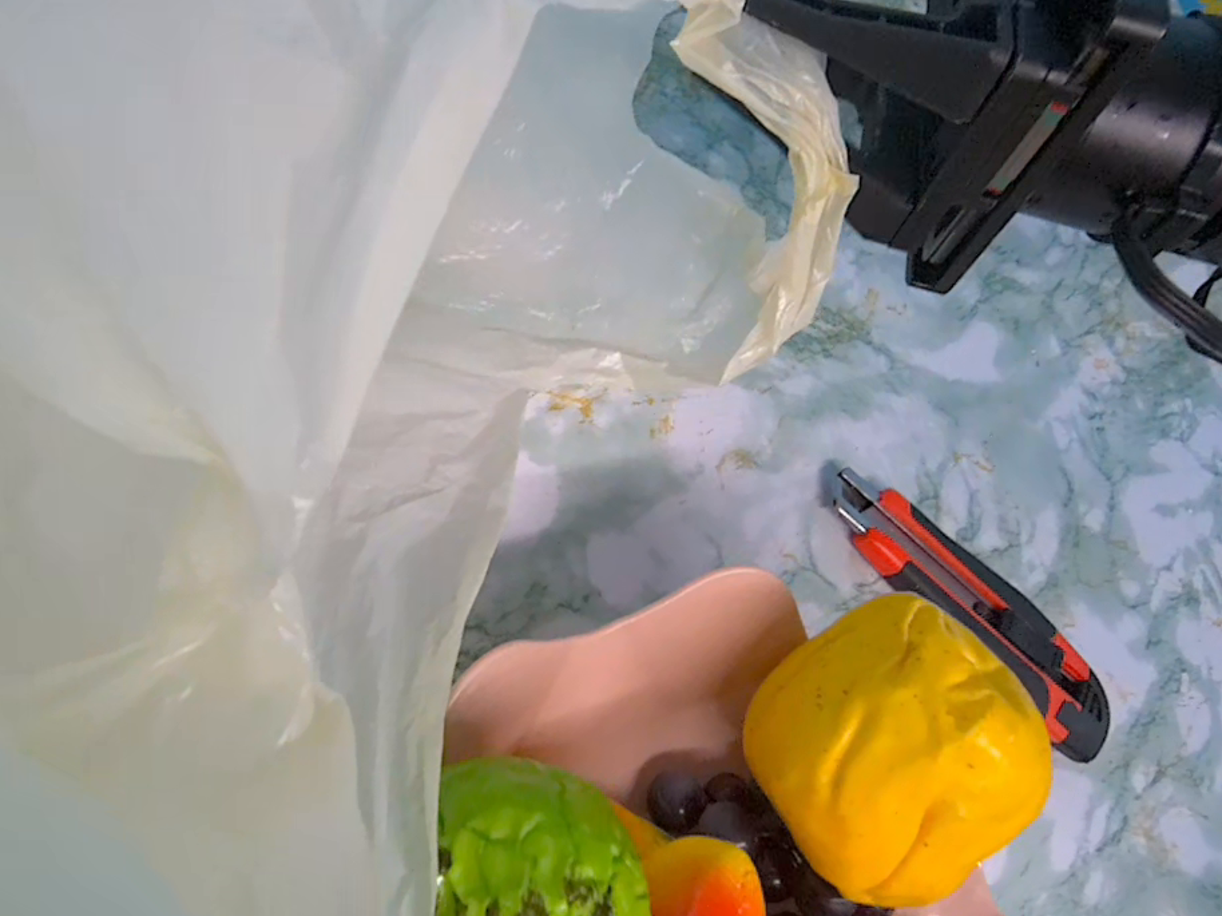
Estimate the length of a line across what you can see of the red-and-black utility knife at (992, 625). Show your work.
Physical size ≈ 16.3 cm
Edges: (836, 471), (1104, 735)
Apparent size = √((1104 - 836)² + (735 - 471)²) = 376 px
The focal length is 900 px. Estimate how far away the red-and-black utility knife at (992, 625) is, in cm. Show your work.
Distance from the camera = focal length · physical size / apparent size = 900 · 16.3 / 376 = 39.0 cm
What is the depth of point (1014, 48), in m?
0.225
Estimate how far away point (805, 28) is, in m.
0.248
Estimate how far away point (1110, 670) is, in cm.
43.2
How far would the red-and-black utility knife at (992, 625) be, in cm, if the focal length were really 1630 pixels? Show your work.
Distance from the camera = focal length · physical size / apparent size = 1630 · 16.3 / 376 = 70.7 cm
